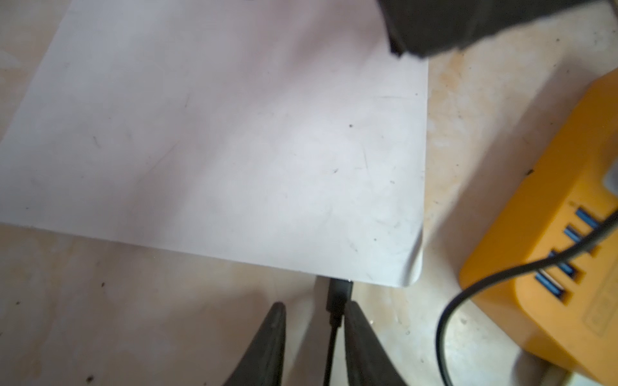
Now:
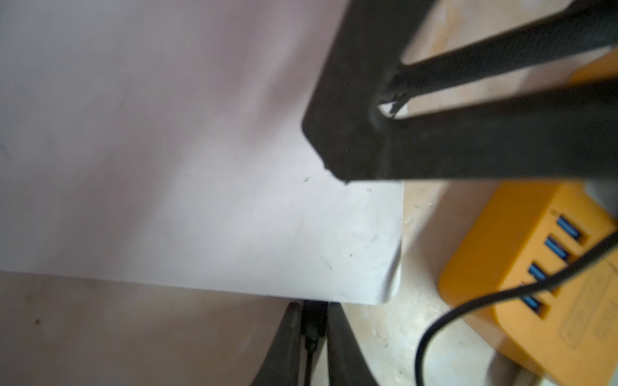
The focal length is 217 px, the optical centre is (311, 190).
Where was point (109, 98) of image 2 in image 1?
[176, 102]
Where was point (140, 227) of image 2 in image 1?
[193, 205]
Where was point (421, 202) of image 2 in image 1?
[441, 199]
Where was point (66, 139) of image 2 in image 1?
[141, 133]
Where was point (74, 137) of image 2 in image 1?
[148, 131]
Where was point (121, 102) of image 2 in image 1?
[184, 105]
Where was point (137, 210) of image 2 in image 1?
[192, 192]
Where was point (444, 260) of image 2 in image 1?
[465, 254]
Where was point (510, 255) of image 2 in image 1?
[529, 243]
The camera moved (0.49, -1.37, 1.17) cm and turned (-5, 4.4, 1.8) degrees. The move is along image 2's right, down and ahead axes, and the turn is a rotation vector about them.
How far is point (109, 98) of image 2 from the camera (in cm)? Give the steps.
In image 1: (176, 102)
Lens distortion: small
With the camera's turn undone = (176, 102) rotated by (5, -4.4, -1.8) degrees = (142, 78)
Shift in x = 142 - 109 = 33 px
Pixels from centre = 142 - 311 = -169 px
Depth = (focal length * move right - pixels from centre * move ahead) / shift = (217 * 0.49 - (-169) * 1.17) / 33 = (106.33 - (-197.73)) / 33 = 304.06 / 33 = 9.2 cm
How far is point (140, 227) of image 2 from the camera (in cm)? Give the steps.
In image 1: (193, 205)
Lens distortion: small
With the camera's turn undone = (193, 205) rotated by (5, -4.4, -1.8) degrees = (171, 190)
Shift in y = 190 - 227 = -37 px
Pixels from centre = 190 - 190 = 0 px
Depth = (focal length * move down - pixels from centre * move ahead) / shift = (217 * (-1.37) - 0 * 1.17) / (-37) = (-297.29 - 0) / (-37) = -297.29 / (-37) = 8.0 cm
